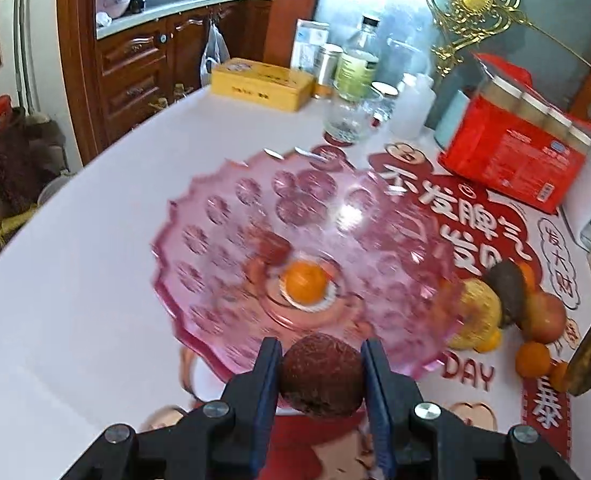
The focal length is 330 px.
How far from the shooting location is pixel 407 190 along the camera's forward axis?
0.48m

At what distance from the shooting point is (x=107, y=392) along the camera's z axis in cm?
22.8

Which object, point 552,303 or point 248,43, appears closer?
point 552,303

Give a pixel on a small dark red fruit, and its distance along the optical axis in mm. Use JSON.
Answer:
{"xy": [272, 248], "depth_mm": 328}

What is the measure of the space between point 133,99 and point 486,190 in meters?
1.45

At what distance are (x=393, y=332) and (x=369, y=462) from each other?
11.9cm

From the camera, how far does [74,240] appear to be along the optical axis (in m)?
0.32

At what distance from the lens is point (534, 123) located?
0.43 metres

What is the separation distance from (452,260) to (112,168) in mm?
447

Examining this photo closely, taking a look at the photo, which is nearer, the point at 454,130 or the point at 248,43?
the point at 454,130

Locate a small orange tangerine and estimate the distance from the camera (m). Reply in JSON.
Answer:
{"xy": [306, 281], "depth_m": 0.293}

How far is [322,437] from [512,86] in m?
0.56

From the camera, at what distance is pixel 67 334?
25.2cm

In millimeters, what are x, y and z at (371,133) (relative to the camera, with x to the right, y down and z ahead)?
(138, -198, 578)

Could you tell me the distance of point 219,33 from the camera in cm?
166.7

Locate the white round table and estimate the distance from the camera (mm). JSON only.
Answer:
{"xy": [66, 310], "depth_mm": 268}

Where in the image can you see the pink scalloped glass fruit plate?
(232,224)

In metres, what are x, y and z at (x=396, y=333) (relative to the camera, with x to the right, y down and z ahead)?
(0.089, 0.082, 0.274)

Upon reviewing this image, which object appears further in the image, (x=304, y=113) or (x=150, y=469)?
(x=304, y=113)

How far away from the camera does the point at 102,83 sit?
105.6cm

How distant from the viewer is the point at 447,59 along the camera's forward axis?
1.861ft
